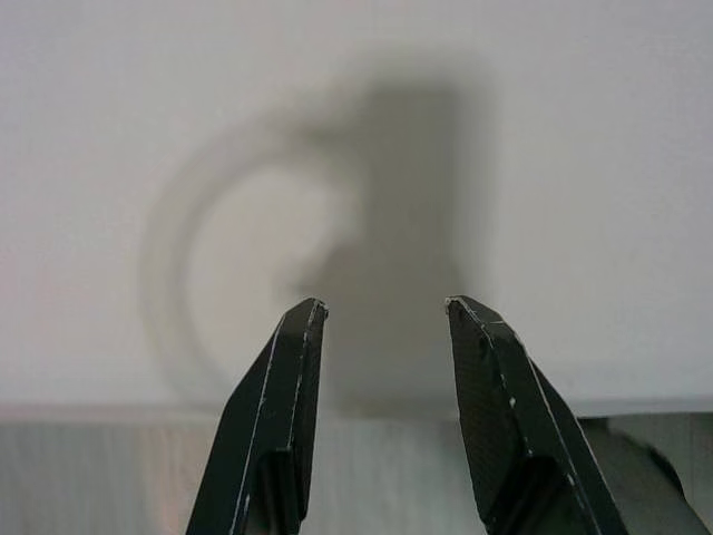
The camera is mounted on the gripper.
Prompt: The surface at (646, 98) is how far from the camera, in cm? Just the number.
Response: 15.2

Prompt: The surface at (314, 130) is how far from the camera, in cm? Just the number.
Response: 17.6

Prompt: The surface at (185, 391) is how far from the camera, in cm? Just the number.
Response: 19.2

